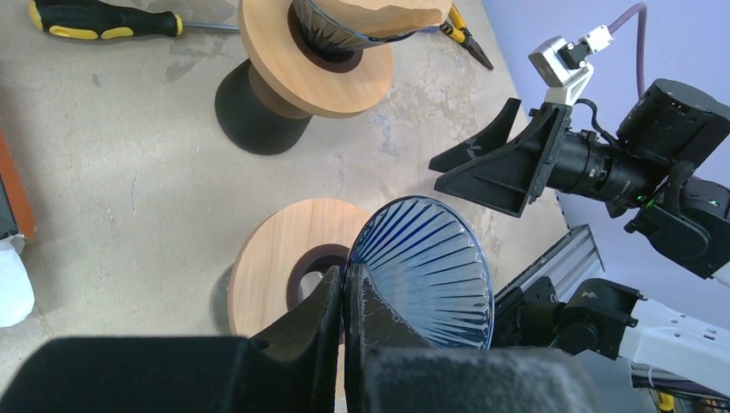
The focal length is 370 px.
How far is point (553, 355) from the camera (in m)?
0.033
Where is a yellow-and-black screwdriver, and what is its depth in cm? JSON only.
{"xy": [95, 21], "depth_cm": 28.6}
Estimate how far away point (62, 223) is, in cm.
26.8
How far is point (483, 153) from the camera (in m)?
0.420
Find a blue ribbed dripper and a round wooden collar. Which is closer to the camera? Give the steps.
Blue ribbed dripper: pixel (429, 267), depth ≈ 18.0 cm
Round wooden collar: pixel (275, 258), depth ≈ 20.9 cm
Compare the depths: 18.0 < 20.9
Closer to the camera: blue ribbed dripper
